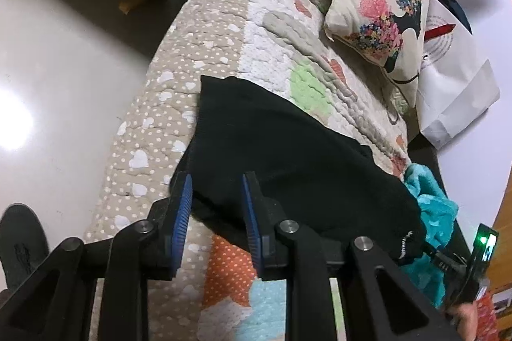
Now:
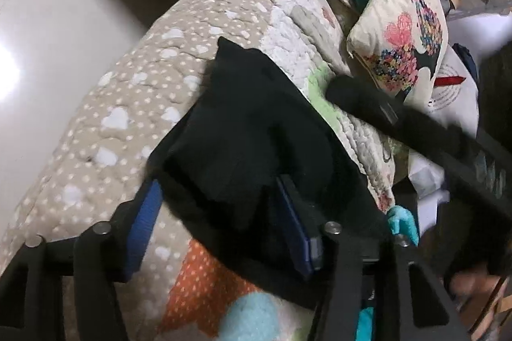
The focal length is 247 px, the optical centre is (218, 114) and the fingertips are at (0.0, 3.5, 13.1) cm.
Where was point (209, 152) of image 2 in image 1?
[209, 172]
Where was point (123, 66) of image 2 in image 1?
[133, 115]
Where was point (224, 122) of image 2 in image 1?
[215, 147]
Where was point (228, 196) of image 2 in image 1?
[229, 200]
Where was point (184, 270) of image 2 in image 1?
[212, 257]
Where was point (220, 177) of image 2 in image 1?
[223, 187]
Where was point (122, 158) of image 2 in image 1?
[151, 187]
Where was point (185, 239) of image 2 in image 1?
[208, 235]
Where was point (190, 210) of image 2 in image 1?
[206, 214]
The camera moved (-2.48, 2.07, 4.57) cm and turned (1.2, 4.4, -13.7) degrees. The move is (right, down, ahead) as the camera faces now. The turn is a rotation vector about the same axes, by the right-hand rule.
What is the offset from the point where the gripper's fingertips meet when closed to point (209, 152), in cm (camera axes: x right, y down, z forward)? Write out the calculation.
Same point in image 1: (209, 172)
Lens distortion: small
With the camera's turn undone = (209, 172) rotated by (-1.2, -4.4, 13.7) degrees = (176, 172)
Parallax in x = 176 − 209 = -33 px
Pixels from centre = 176 − 218 = -42 px
Depth = (focal length × move right − pixels from centre × move ahead) / parallax = (247 × (-2.48) − (-42) × 4.57) / (-33) = (-612.56 − (-191.94)) / (-33) = -420.62 / (-33) = 12.7 cm
Right of the camera = (x − centre x) × depth / focal length = (209 − 218) × 12.7 / 247 = -0.5 cm
Down from the camera = (y − centre y) × depth / focal length = (152 − 114) × 12.7 / 247 = 2.0 cm
From the fingertips = (right, down, depth) − fingertips = (-0.5, 2.0, 12.7) − (0.0, 3.5, 13.1) = (-0.5, -1.5, -0.4) cm
Between the fingers? maybe
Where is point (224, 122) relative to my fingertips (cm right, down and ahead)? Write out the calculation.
Same point in image 1: (215, 147)
Lens distortion: small
With the camera's turn undone = (215, 147) rotated by (-1.2, -4.4, 13.7) degrees = (188, 148)
Parallax in x = 188 − 224 = -36 px
Pixels from centre = 188 − 218 = -30 px
Depth = (focal length × move right − pixels from centre × move ahead) / parallax = (247 × (-2.48) − (-30) × 4.57) / (-36) = (-612.56 − (-137.1)) / (-36) = -475.46 / (-36) = 13.2 cm
Right of the camera = (x − centre x) × depth / focal length = (224 − 218) × 13.2 / 247 = 0.3 cm
Down from the camera = (y − centre y) × depth / focal length = (122 − 114) × 13.2 / 247 = 0.4 cm
From the fingertips = (right, down, depth) − fingertips = (0.3, 0.4, 13.2) − (0.0, 3.5, 13.1) = (0.3, -3.1, 0.1) cm
Between the fingers? no
